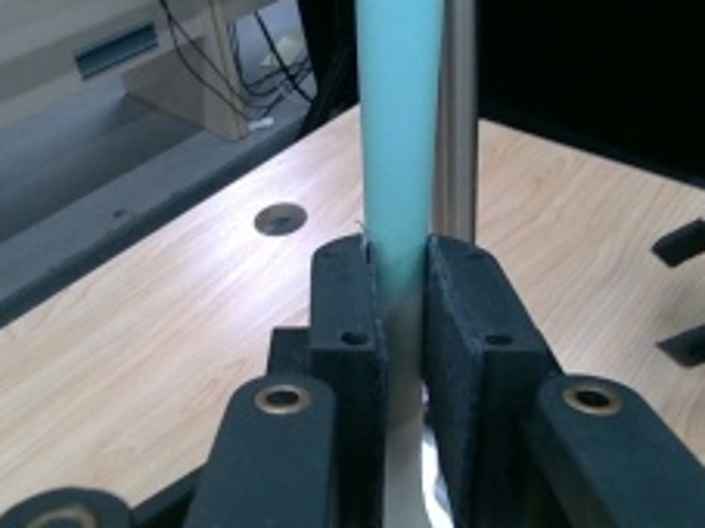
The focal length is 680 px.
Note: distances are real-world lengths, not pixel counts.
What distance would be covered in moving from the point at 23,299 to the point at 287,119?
87.0 centimetres

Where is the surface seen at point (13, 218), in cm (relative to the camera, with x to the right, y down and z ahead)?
(-85.8, -11.5, 167.3)

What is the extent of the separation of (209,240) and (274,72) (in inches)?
61.42

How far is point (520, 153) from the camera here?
67.3cm

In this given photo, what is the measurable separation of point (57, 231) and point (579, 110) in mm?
1213

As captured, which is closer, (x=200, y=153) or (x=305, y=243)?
(x=305, y=243)

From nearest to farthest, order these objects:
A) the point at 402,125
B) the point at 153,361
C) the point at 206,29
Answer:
the point at 402,125 < the point at 153,361 < the point at 206,29

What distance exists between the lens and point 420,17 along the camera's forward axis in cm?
7.9

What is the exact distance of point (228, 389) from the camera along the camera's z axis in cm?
47.8

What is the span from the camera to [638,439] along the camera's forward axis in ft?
0.21

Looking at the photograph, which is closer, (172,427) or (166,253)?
(172,427)

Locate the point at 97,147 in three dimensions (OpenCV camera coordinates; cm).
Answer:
(-73.3, -33.5, 190.6)

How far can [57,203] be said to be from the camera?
5.619 ft

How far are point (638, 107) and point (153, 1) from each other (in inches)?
42.52

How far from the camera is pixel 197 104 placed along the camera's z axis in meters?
1.89

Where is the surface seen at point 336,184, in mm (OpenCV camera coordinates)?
(-16, -78, 658)

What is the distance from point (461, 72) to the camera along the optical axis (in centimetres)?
22.2

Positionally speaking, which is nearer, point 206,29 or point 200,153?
point 206,29

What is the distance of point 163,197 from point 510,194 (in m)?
1.24

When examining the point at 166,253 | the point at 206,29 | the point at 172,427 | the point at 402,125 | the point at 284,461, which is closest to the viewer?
the point at 284,461

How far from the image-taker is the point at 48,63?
4.643 feet

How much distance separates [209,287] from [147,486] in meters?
0.18

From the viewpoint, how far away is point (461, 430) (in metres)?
0.08
